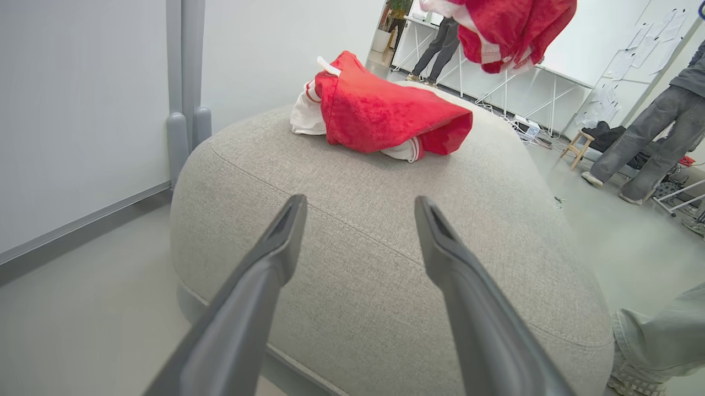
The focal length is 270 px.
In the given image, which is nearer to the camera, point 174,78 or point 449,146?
point 449,146

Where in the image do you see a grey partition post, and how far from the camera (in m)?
[184, 82], 0.527 m

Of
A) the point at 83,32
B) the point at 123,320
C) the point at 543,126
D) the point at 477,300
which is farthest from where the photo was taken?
the point at 543,126

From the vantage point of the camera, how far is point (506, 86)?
10.939ft

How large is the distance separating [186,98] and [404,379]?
614 mm

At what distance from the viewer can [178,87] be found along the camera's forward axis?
1.682 ft

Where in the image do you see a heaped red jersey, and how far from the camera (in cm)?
[379, 112], 30.2 cm

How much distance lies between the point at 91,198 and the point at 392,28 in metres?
4.032

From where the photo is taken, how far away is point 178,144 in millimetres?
558

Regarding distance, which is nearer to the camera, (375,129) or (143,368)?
(375,129)

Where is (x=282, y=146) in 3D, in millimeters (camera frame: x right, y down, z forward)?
(-86, -52, 324)

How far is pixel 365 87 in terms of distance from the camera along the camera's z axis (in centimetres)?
30.9

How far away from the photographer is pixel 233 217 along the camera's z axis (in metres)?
0.290

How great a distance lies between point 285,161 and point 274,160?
0.043ft

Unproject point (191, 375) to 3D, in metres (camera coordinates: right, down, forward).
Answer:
(-0.030, 0.035, 0.048)

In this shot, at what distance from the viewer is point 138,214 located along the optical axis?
0.578 m

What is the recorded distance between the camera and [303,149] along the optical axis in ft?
1.063

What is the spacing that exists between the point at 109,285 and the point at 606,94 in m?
4.564

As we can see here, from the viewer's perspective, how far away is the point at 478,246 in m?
0.278
